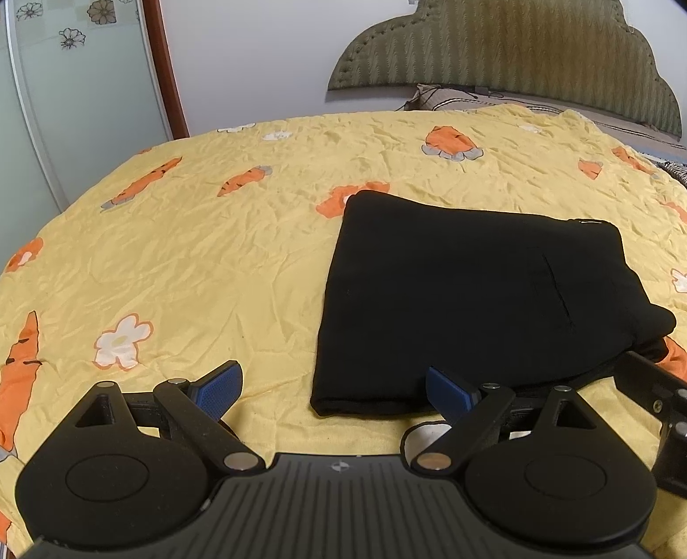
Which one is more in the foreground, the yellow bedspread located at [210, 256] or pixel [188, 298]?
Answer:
Pixel [188, 298].
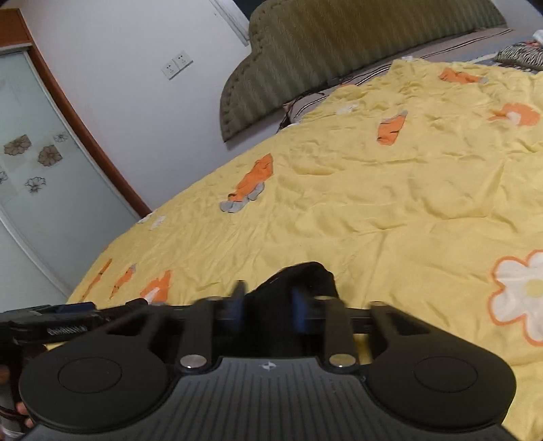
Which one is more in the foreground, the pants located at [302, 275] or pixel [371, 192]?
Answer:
The pants located at [302, 275].
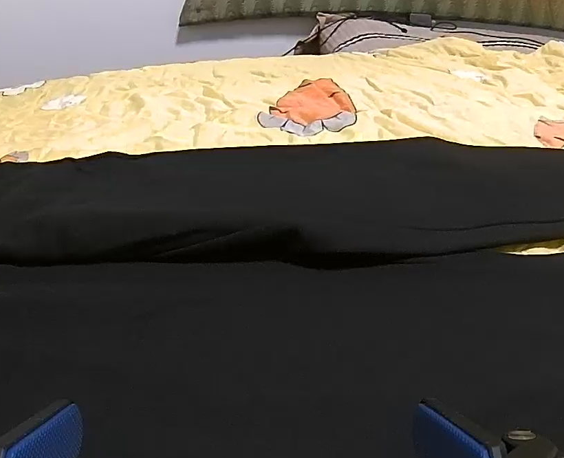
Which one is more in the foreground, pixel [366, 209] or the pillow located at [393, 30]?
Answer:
Pixel [366, 209].
